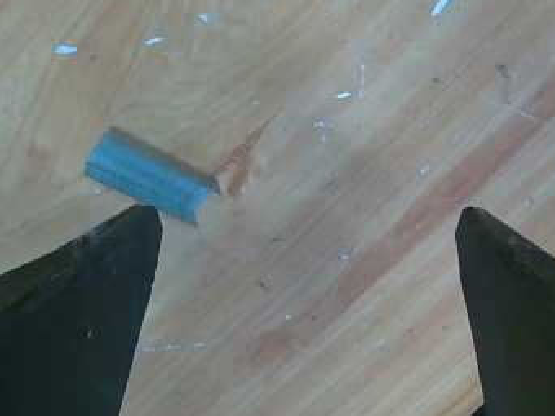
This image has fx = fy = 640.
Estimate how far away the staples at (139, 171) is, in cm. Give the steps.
Actual size ≈ 3.4 cm
Edges: (95, 149), (203, 203)
Apparent size = √((203 − 95)² + (203 − 149)²) = 121 px
Distance from the camera = focal length × actual size ÷ apparent size = 640 × 3.4 ÷ 121 = 18.0 cm
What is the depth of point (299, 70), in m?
0.176
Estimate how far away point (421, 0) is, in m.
0.177
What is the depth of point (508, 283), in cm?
10.8
